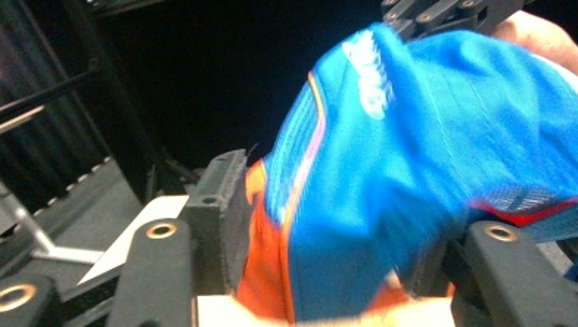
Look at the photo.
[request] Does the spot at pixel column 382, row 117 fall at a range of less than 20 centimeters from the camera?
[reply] yep
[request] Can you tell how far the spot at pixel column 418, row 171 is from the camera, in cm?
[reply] 7.9 centimeters
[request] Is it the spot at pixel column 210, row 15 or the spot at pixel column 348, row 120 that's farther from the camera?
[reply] the spot at pixel column 210, row 15
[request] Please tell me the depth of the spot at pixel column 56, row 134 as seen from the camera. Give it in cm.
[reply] 210.7 centimeters
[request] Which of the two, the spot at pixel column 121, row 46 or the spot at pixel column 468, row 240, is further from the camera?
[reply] the spot at pixel column 121, row 46
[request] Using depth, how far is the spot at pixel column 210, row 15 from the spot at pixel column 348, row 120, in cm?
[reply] 119.9 centimeters
